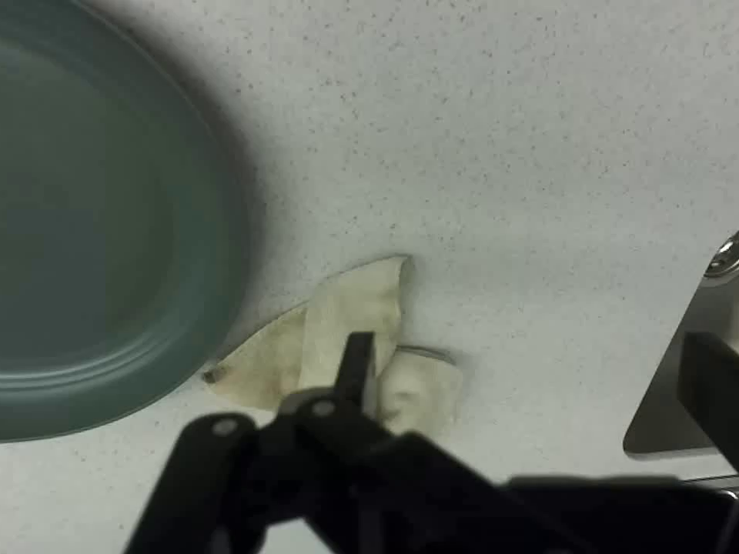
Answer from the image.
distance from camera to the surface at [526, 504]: 3 in
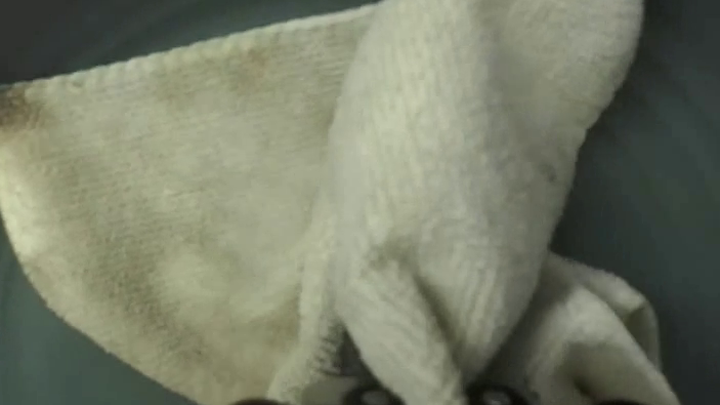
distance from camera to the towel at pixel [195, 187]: 8 in
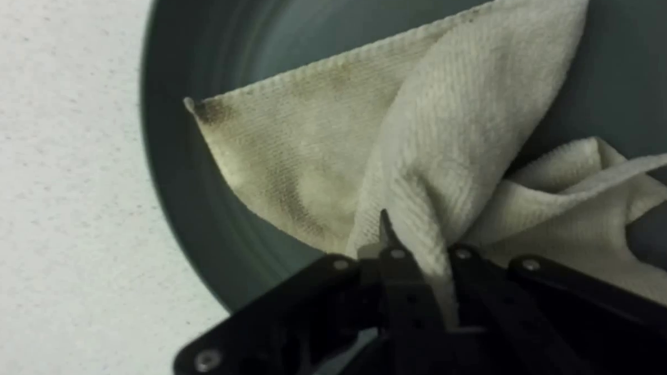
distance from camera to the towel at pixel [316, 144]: 8 in
